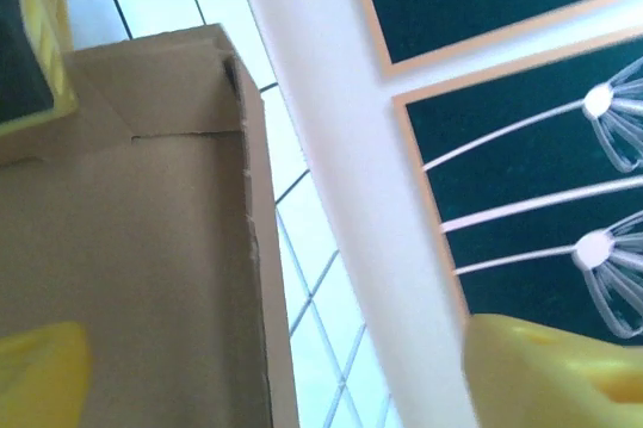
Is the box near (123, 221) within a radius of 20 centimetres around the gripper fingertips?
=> Yes.
